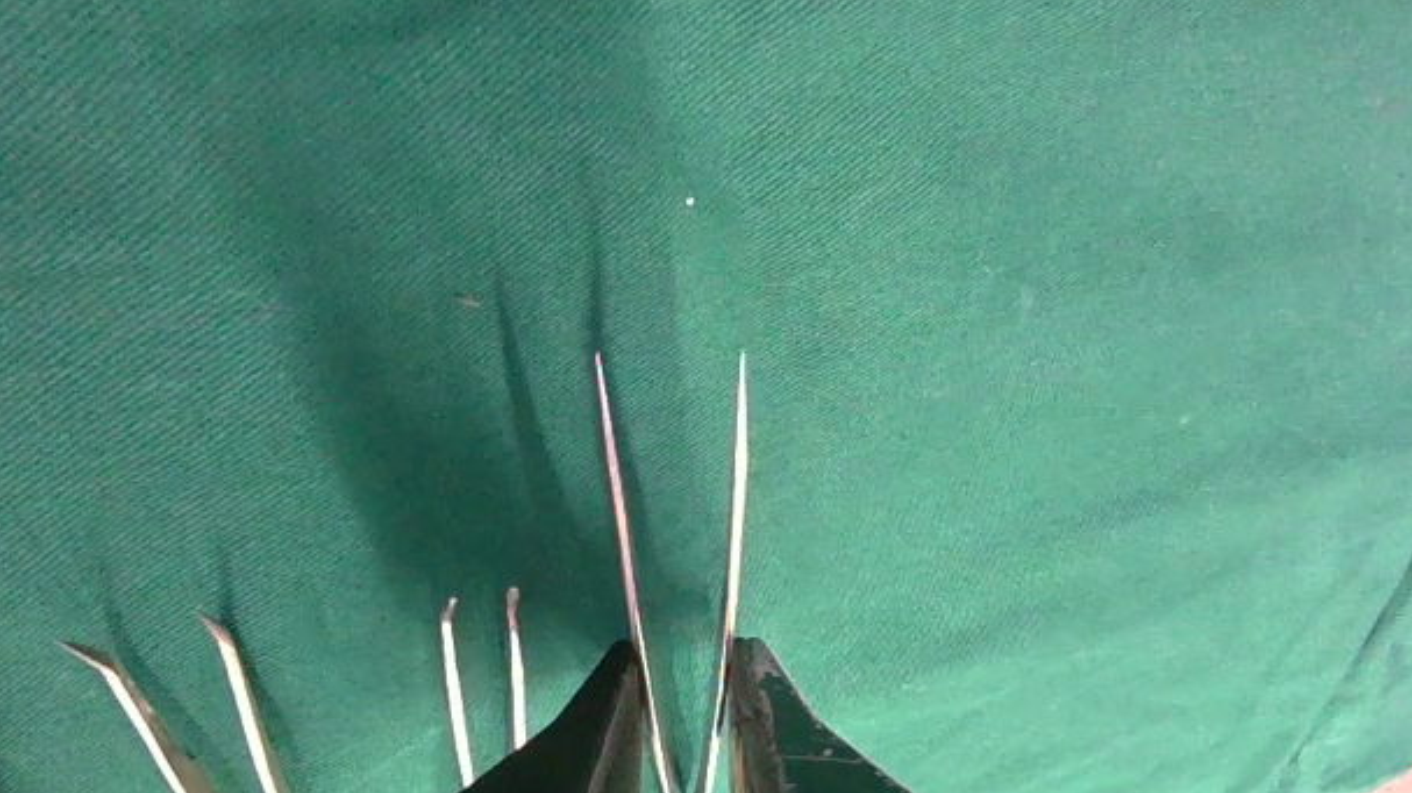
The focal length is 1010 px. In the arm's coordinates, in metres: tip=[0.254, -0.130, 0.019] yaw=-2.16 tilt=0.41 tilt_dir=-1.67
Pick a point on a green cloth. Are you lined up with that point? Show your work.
Green cloth: at (173, 252)
Where the gripper would land: (674, 639)
Gap right in the image: about -0.049 m
Gap up in the image: about 0.070 m
Image right, in the arm's axes = (cos(yaw), sin(yaw)) = (cos(-2.16), sin(-2.16)) = (-0.556, -0.831)
Image up, in the arm's axes = (-sin(yaw), cos(yaw)) = (0.831, -0.556)
Move = gap right * image right + gap up * image up = -0.049 * (-0.556, -0.831) + 0.070 * (0.831, -0.556) = (0.085, 0.002) m
Target = tip + move = (0.254, -0.130) + (0.085, 0.002) = (0.339, -0.128) m
Distance to move = sqrt(0.085^2 + 0.002^2) = 0.085 m
Lined up (within 0.02 m)? 0.085 >= 0.02, so no
